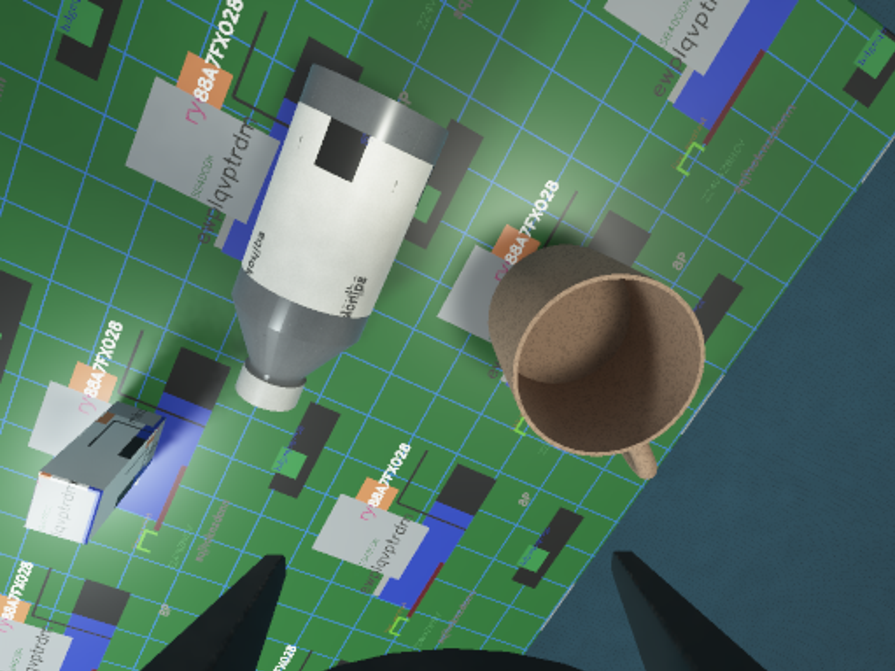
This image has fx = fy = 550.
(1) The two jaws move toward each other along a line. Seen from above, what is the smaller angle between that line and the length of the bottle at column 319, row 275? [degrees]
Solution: 65
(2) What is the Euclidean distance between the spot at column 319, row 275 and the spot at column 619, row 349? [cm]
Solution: 17.1
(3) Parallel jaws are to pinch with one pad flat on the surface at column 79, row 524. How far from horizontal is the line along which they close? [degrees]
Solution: 89
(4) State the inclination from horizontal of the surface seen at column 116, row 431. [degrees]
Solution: 90
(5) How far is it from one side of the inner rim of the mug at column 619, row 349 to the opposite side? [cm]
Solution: 7.8
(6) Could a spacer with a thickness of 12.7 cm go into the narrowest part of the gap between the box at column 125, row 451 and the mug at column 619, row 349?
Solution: Yes
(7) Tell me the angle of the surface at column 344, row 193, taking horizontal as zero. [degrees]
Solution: 2
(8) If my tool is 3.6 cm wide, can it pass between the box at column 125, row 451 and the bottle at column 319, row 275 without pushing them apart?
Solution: Yes
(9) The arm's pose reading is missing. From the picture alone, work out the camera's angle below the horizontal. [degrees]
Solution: 71
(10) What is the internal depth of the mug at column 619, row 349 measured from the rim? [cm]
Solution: 7.2
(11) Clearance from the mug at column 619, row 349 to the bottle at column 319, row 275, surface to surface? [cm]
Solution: 5.6
